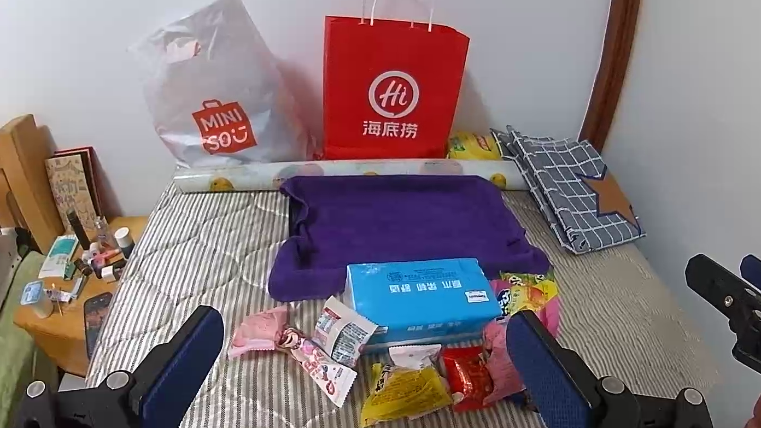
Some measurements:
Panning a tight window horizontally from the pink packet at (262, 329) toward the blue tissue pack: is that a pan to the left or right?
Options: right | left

right

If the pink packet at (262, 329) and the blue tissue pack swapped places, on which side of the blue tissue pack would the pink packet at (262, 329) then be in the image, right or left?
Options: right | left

right

